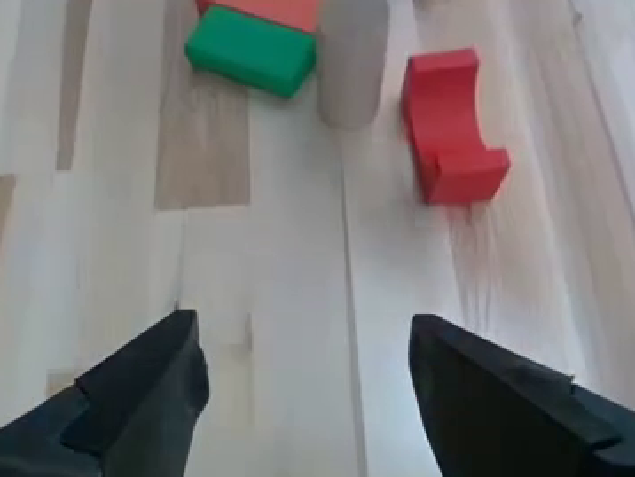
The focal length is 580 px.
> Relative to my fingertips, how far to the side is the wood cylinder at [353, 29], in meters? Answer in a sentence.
To be in line with the wood cylinder at [353, 29], the fingertips should slide 0.028 m to the right.
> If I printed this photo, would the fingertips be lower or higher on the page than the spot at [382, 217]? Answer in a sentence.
The fingertips are lower in the photo.
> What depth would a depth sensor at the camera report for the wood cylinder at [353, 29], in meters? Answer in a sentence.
The wood cylinder at [353, 29] sits 0.224 m from the camera.
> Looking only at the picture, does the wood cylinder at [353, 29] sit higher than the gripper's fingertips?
Yes.
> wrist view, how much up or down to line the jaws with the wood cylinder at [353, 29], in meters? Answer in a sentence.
The vertical component of the wood cylinder at [353, 29]'s offset from the gripper axis, in the wrist image, is 0.053 m up.
